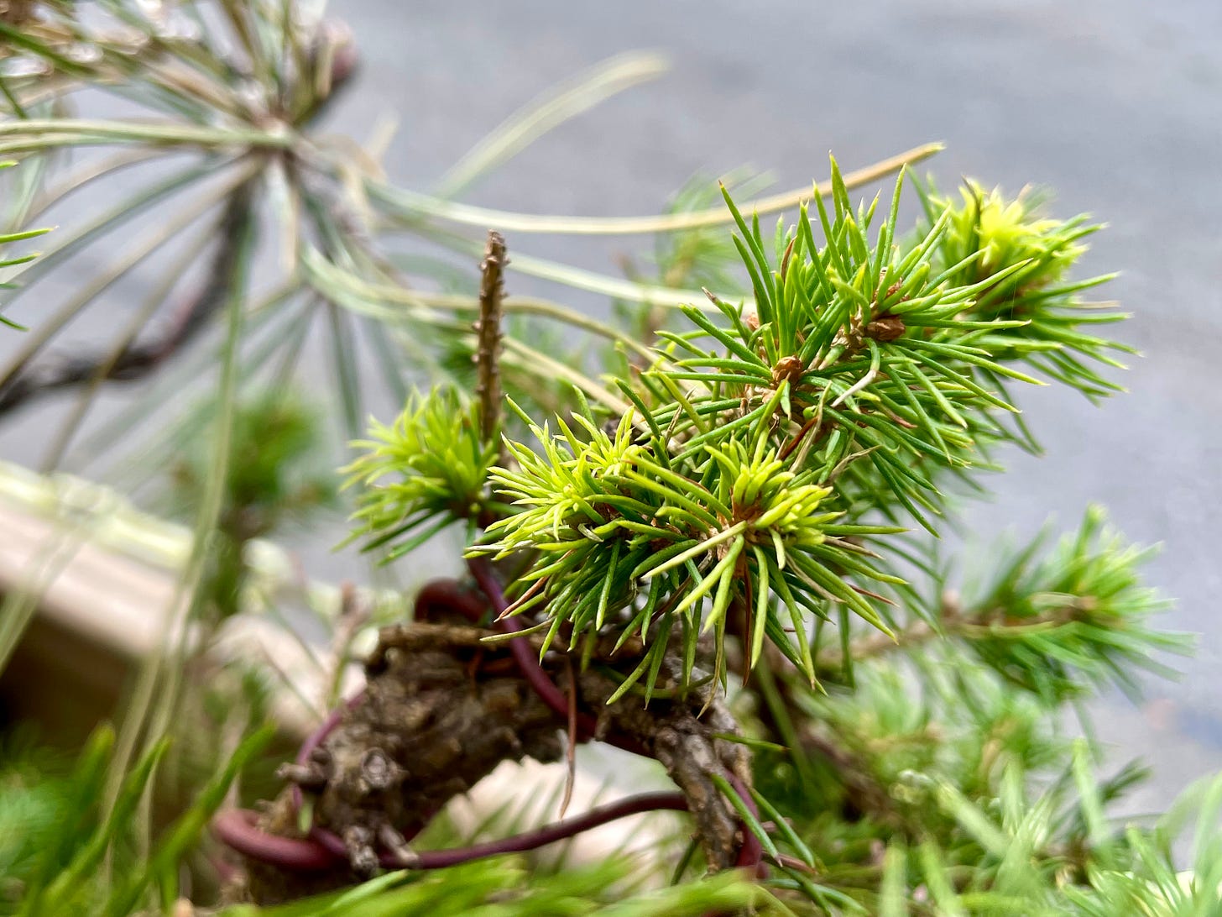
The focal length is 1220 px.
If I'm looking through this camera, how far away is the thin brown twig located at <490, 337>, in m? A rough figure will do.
0.13
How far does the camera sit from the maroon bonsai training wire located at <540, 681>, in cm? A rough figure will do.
12
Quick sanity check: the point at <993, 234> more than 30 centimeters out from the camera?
No.
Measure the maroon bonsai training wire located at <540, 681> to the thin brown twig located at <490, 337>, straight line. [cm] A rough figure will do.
4
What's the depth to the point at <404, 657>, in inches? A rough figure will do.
5
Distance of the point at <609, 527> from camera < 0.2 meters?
Yes.
